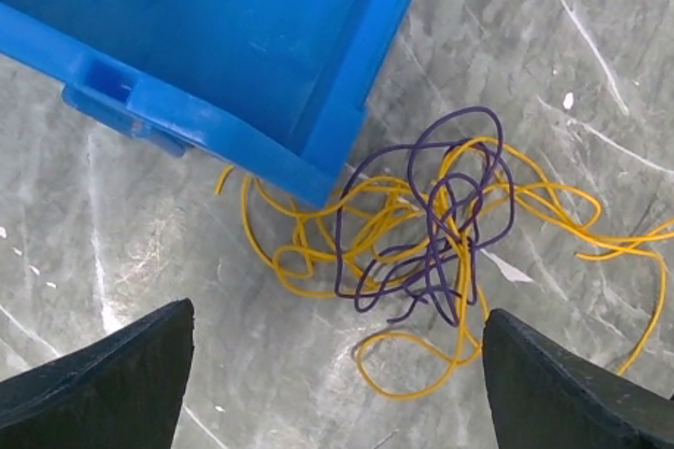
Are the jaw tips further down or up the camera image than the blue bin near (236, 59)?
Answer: The jaw tips are further down in the camera image.
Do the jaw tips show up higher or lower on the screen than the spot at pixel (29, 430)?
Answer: The jaw tips are higher in the image.
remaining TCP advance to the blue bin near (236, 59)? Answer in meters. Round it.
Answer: About 0.14 meters.
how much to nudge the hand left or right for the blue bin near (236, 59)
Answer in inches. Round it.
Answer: 2 inches left or so.
